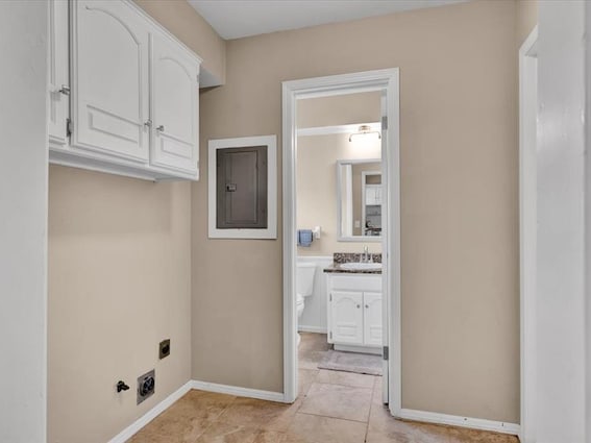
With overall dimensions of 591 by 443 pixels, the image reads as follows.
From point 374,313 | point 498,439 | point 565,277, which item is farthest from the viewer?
point 374,313

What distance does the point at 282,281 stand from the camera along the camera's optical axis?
96.3 inches

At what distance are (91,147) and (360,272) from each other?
2.34 metres

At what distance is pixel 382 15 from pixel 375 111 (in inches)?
58.0

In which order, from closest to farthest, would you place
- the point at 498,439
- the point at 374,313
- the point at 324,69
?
the point at 498,439, the point at 324,69, the point at 374,313

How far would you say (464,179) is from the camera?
7.11ft

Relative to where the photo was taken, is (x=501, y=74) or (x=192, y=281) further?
(x=192, y=281)

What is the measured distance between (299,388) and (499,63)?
2.43 metres

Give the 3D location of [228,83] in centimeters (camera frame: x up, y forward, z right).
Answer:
(96, 259, -47)

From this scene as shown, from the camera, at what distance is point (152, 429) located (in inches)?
82.0

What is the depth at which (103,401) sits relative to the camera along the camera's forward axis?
1.86 metres

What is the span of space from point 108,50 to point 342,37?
4.70 feet

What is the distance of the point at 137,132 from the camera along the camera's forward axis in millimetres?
1713

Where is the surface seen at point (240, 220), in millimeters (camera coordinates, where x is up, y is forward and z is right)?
(7, 2550, -382)

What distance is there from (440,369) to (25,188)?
2.27 metres

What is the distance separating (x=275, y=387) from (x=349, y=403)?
1.62ft

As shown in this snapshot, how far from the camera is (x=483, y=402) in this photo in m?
2.12

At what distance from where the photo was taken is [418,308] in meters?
2.22

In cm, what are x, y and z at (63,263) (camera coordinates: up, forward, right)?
(-19, 165, -104)

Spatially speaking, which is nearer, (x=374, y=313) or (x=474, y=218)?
(x=474, y=218)

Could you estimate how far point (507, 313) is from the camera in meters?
2.10

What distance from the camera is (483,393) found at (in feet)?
6.96
